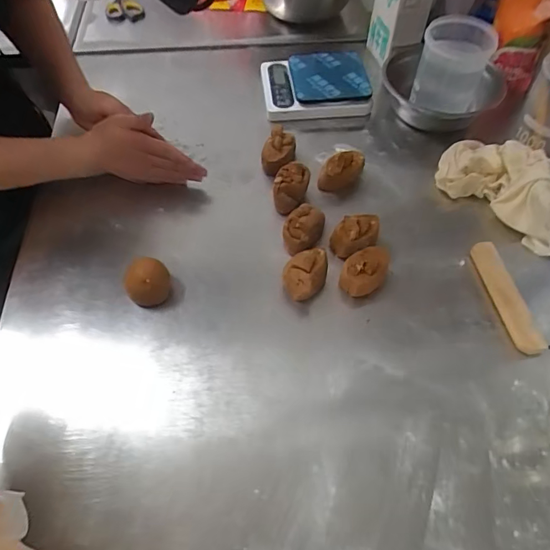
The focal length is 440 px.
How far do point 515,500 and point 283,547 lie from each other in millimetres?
226

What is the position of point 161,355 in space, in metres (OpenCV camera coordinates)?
(-0.128, 0.090, 0.498)

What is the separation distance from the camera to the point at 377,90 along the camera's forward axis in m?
0.764

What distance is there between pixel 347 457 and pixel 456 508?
0.358ft

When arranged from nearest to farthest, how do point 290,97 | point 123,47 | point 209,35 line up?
point 290,97
point 123,47
point 209,35

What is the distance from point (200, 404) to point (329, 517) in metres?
0.168

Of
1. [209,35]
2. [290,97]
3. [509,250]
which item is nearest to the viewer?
[509,250]

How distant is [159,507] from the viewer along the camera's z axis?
417 mm

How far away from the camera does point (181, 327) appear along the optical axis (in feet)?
1.720

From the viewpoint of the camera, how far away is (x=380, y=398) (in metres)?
0.474

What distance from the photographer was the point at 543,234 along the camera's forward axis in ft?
1.887

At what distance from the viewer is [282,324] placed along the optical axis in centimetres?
53.3

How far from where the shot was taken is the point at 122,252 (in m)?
0.581

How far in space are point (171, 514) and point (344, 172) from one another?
1.534 ft

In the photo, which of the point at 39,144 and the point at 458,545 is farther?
the point at 39,144

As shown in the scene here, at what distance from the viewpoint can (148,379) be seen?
48.2 cm

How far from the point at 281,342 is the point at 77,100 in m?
0.456

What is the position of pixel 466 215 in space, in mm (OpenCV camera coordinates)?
(280, -87, 646)

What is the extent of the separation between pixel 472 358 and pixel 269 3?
772 millimetres

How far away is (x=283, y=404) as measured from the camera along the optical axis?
469 mm

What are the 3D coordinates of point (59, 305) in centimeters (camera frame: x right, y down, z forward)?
(-26.0, 3.6, 53.1)

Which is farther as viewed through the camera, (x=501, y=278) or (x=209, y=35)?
(x=209, y=35)

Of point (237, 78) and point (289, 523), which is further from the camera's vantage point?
point (237, 78)
